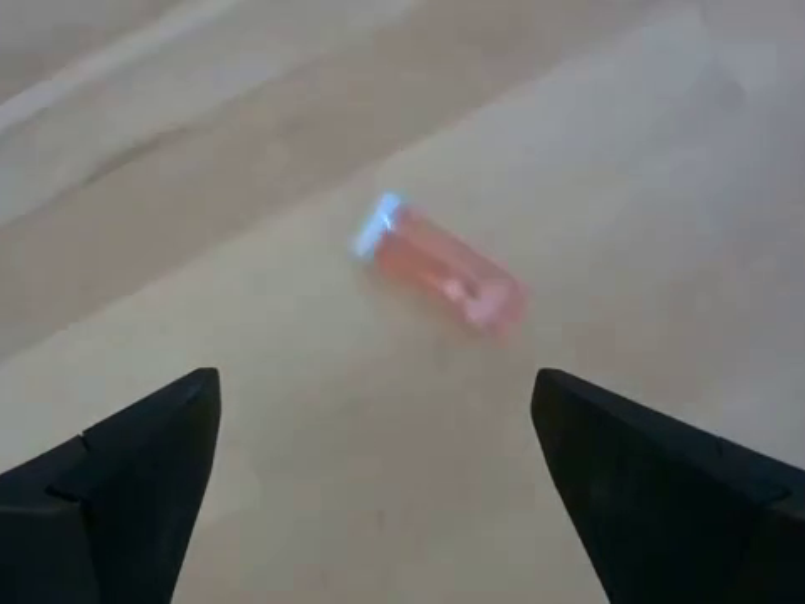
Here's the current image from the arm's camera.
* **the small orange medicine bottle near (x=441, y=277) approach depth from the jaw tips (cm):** 10.5
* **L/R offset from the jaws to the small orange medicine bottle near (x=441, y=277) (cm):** right by 3.5
